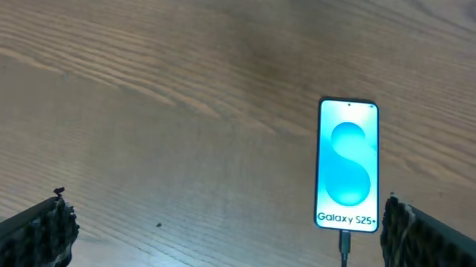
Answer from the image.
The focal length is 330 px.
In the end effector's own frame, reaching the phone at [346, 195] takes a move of 5.4 inches to the right, 7.7 inches down and 9.1 inches forward.
